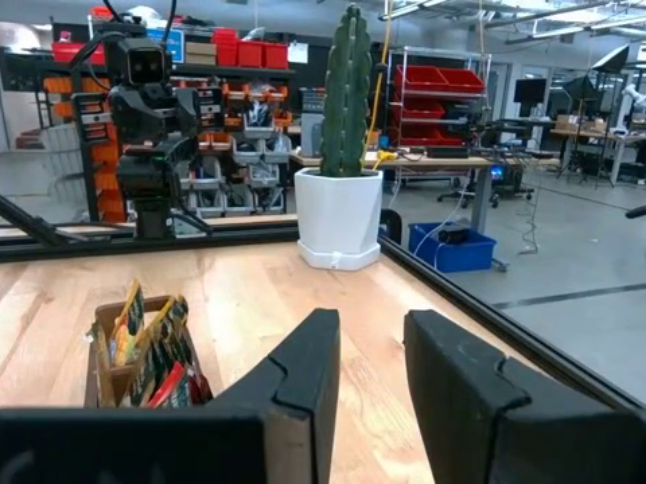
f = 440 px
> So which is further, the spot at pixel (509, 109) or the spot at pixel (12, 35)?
The spot at pixel (509, 109).
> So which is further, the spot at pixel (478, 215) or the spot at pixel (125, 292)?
The spot at pixel (478, 215).
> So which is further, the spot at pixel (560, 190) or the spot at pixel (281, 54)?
The spot at pixel (560, 190).
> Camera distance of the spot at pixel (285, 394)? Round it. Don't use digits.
Six centimetres.
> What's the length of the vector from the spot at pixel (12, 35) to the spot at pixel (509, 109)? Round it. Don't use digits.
Five hundred fifty-three centimetres.
